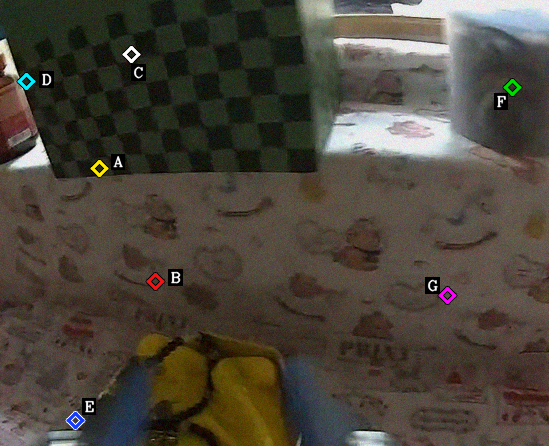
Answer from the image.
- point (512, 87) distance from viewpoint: 18 cm
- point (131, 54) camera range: 17 cm
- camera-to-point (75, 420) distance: 22 cm
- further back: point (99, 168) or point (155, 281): point (155, 281)
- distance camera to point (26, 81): 19 cm
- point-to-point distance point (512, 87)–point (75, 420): 34 cm
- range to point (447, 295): 23 cm
